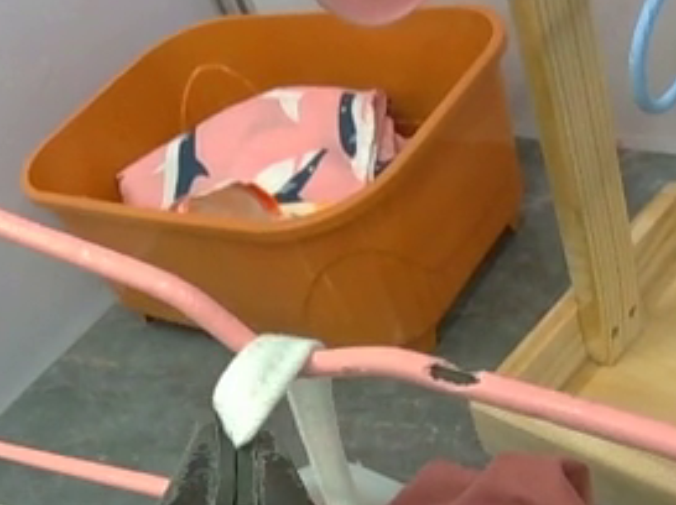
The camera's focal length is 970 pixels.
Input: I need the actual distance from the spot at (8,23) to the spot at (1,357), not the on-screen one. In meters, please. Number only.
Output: 0.318
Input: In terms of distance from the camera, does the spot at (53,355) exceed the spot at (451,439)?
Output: Yes
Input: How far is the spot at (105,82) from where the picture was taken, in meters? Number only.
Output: 0.963
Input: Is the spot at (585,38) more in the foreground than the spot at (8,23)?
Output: Yes
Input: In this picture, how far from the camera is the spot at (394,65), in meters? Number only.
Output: 0.837
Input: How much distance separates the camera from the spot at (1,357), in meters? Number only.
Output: 0.925
